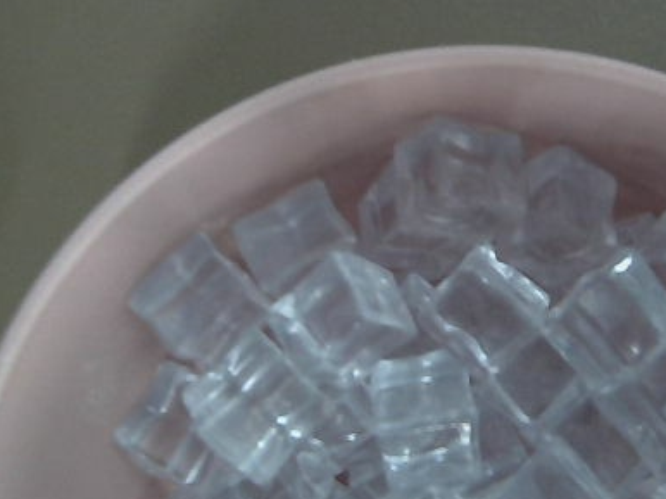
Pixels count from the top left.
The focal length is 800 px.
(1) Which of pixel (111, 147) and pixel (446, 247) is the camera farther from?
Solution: pixel (111, 147)
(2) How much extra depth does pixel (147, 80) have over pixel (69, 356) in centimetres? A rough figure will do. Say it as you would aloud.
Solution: nine centimetres
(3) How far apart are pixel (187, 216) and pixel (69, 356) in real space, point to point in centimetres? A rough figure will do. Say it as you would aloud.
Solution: four centimetres
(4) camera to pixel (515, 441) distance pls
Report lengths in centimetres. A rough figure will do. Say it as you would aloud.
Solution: eighteen centimetres
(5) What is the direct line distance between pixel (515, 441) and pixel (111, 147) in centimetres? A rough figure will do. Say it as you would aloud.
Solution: sixteen centimetres
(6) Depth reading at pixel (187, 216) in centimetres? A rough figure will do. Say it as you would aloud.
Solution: seventeen centimetres
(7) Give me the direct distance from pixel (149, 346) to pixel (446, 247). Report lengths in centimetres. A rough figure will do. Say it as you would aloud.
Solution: seven centimetres
